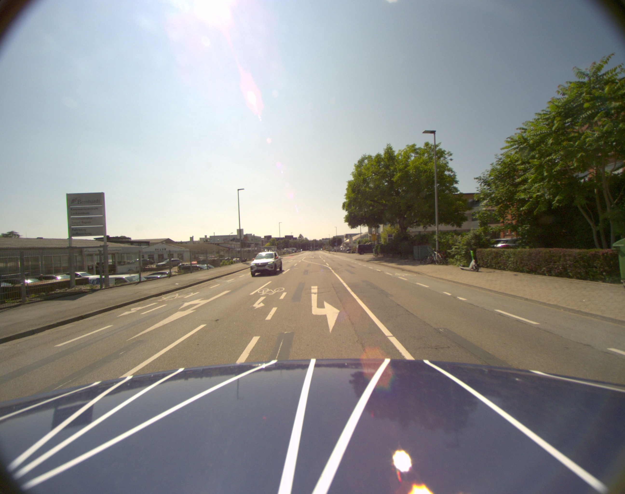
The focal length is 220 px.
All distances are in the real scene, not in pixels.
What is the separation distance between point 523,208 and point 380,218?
16.4 meters

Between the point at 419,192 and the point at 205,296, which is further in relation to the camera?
the point at 419,192

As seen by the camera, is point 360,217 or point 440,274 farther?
point 360,217

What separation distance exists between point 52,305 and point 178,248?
64434 mm

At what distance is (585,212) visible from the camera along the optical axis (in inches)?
338

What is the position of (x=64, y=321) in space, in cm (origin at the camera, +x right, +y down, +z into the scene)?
(-665, 191, 587)

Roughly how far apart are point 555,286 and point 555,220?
3959 mm

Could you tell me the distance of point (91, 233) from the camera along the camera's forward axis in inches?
403

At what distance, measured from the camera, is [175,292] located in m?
9.85

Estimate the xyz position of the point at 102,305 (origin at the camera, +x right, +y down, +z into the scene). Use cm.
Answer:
(-712, 188, 739)

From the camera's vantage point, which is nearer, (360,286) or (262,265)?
(360,286)

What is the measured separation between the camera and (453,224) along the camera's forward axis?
20.1m

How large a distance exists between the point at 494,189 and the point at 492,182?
649mm

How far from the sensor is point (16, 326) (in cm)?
539

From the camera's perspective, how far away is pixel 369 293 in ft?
26.1

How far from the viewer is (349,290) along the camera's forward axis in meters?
8.46

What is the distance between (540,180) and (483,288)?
15.5 feet

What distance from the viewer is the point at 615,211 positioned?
24.6 feet

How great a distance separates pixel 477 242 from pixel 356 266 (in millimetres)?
9147

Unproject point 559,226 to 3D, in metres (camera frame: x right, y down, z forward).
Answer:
(10.48, -0.96, 9.36)

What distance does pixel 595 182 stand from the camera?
8.06m

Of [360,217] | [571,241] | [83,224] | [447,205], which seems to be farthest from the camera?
[360,217]

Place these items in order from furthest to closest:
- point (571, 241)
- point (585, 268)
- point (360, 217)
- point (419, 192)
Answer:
point (360, 217) → point (419, 192) → point (571, 241) → point (585, 268)
